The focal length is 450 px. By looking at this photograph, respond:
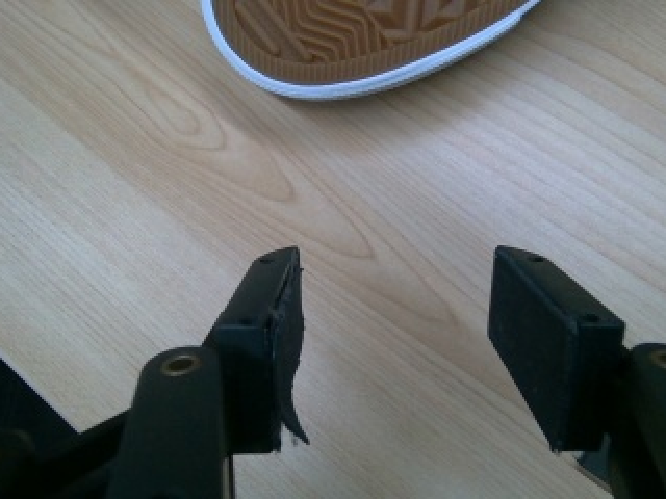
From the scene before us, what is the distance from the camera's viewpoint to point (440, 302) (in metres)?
0.167

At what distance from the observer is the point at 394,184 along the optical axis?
0.583ft

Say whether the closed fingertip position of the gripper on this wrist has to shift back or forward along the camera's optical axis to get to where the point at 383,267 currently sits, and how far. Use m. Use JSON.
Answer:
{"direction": "forward", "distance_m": 0.060}

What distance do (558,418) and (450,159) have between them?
0.403 ft

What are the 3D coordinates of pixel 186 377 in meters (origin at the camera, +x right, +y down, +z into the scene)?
(-0.021, 0.018, 0.067)

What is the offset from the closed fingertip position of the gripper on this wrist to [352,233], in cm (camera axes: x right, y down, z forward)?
(-0.8, -1.3, 6.4)

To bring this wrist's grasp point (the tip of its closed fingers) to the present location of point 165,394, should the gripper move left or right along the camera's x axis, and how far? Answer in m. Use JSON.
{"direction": "left", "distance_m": 0.038}

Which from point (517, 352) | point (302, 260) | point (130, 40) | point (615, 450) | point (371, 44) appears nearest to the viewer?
point (615, 450)

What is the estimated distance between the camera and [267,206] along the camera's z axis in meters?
0.181

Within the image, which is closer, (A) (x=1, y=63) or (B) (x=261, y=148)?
(B) (x=261, y=148)

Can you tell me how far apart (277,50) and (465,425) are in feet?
0.486

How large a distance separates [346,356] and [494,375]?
0.177ft

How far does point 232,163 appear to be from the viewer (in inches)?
7.33

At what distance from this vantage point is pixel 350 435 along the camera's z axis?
162mm

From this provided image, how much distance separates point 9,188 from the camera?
194mm

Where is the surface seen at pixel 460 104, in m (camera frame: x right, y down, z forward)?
(0.052, -0.059, 0.181)

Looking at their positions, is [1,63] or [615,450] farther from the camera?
[1,63]

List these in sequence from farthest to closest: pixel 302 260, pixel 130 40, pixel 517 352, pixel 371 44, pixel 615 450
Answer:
pixel 130 40 → pixel 302 260 → pixel 371 44 → pixel 517 352 → pixel 615 450

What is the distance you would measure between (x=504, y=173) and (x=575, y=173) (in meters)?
0.027

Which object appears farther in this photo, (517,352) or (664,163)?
(664,163)

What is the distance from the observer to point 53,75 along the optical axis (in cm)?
20.3

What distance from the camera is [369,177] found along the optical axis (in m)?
0.179

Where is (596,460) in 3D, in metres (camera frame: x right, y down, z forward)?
(0.091, 0.073, 0.150)

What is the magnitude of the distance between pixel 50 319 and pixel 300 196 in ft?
0.355

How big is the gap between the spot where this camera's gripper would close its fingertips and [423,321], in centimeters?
6.1

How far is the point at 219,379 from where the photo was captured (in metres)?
0.066

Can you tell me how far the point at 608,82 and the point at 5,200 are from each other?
0.827 ft
